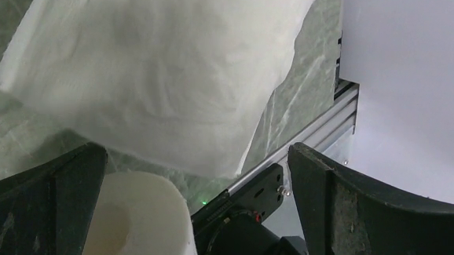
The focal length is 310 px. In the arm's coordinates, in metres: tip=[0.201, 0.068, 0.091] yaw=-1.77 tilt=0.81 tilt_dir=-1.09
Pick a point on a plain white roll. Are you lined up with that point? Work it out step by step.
Plain white roll: at (151, 239)
Going straight down, the gripper lands at: (202, 146)
Gap right in the picture ≈ -0.026 m
Gap up in the picture ≈ -0.052 m
Picture right, in the arm's axes = (cos(yaw), sin(yaw)) = (cos(-1.77), sin(-1.77)) = (-0.198, -0.980)
Picture up, in the arm's axes = (-sin(yaw), cos(yaw)) = (0.980, -0.198)
Move = gap right × picture right + gap up × picture up = -0.026 × (-0.198, -0.980) + (-0.052) × (0.980, -0.198) = (-0.046, 0.036) m
New position = tip + move = (0.201, 0.068) + (-0.046, 0.036) = (0.155, 0.104) m
Distance to move = √((-0.046)² + 0.036²) = 0.058 m
Lined up (within 0.02 m)? 0.058 ≥ 0.02, so no
